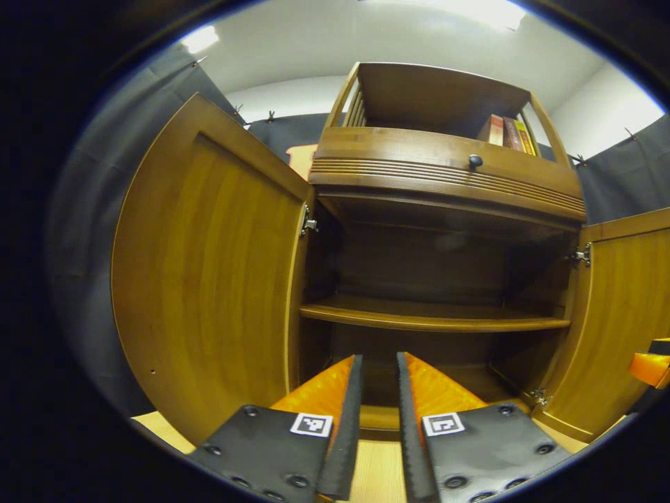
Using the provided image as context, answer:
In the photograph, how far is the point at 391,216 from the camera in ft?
1.696

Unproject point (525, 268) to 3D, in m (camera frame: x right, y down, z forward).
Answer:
(0.556, 0.056, 0.480)

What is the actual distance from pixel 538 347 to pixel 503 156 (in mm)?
525

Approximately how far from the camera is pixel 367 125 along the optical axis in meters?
0.846

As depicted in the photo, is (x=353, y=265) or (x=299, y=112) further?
(x=299, y=112)

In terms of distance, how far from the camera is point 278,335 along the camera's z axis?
318 millimetres

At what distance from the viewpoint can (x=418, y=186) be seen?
1.140ft

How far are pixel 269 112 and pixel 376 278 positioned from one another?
1384 mm

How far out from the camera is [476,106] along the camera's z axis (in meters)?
0.545

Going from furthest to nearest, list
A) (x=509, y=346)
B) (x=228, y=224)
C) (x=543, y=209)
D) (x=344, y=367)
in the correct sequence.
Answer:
(x=509, y=346) → (x=543, y=209) → (x=228, y=224) → (x=344, y=367)

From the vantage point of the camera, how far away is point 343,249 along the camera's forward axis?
696 millimetres

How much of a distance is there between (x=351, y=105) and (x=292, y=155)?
1.602 ft

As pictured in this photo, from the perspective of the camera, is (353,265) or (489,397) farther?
(353,265)

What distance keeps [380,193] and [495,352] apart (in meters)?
0.702

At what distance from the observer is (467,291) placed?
24.14 inches

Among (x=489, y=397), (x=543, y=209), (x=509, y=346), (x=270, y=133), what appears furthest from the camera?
(x=270, y=133)

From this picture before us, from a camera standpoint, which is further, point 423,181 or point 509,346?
point 509,346

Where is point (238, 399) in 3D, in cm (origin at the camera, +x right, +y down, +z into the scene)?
(-13.3, 20.2, 20.1)

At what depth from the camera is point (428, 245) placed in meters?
0.640

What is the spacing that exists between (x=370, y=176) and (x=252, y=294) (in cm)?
28.6

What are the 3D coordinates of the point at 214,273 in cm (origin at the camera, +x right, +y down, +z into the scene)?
(-12.1, 2.3, 19.9)

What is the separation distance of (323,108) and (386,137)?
42.12 inches

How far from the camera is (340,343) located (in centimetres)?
67.6
